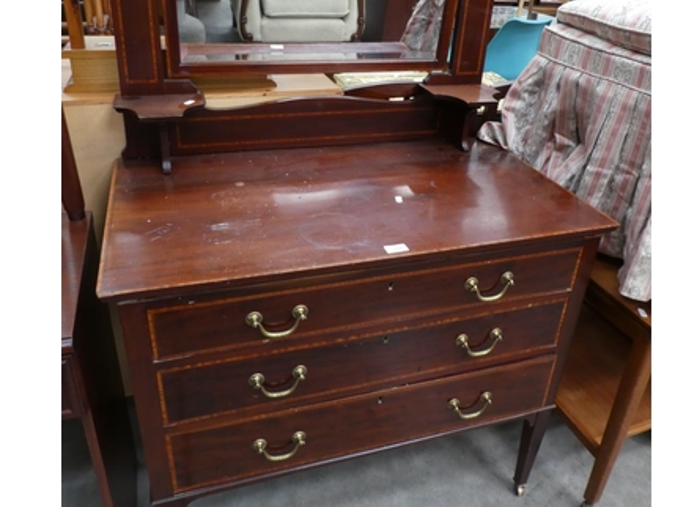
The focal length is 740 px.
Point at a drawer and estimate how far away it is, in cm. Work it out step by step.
Location: (351, 303)
Opposite edges: (150, 334), (575, 268)
Apparent size = sqrt((575 - 150)^2 + (334 - 268)^2) = 430 px
Actual size ≈ 82.6 cm
Depth = focal length * actual size / apparent size = 740 * 82.6 / 430 = 142.1 cm
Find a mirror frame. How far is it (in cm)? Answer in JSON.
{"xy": [304, 51], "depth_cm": 170.4}
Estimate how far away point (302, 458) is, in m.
1.59
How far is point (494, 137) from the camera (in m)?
1.87
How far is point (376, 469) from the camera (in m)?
1.99
